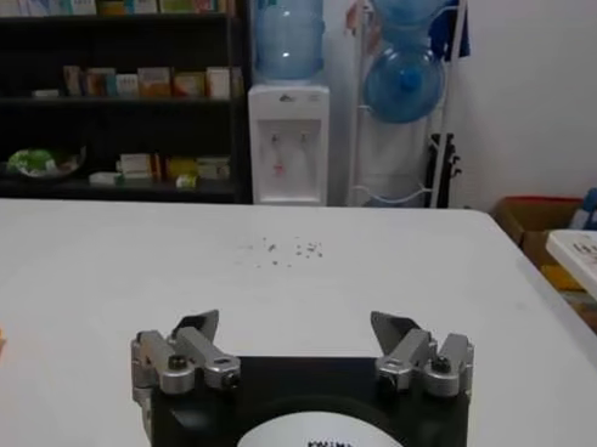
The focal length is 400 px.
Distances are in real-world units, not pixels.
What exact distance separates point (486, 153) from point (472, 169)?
0.293ft

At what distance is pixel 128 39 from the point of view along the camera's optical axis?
1734 mm

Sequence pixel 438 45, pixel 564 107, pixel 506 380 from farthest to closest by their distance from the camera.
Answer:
pixel 564 107, pixel 438 45, pixel 506 380

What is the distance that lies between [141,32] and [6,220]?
137.1cm

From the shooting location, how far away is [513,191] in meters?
1.91

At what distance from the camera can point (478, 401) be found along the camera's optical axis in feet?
1.07

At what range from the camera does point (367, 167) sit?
190.6 cm

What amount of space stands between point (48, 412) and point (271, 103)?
1.27 meters

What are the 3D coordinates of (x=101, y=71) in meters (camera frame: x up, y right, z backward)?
(0.680, -0.880, -1.746)

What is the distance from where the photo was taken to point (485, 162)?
1863 millimetres

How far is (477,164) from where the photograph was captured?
1.87 m

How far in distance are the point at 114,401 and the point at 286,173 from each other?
1.31 metres

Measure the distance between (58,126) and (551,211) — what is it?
2.34 metres

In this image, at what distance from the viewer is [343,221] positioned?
638mm

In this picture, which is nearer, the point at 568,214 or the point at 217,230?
the point at 217,230

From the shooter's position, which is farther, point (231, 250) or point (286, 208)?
point (286, 208)

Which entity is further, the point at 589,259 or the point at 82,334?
the point at 589,259

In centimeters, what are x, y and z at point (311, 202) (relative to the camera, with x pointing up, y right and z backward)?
(8.4, 5.0, -160.9)

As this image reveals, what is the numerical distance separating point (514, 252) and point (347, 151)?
54.00 inches

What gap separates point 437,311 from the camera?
433 mm

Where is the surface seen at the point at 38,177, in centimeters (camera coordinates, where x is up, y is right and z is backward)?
(20.7, -118.1, -175.4)

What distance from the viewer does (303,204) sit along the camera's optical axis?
63.45 inches

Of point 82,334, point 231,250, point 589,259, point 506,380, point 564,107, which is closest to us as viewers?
point 506,380
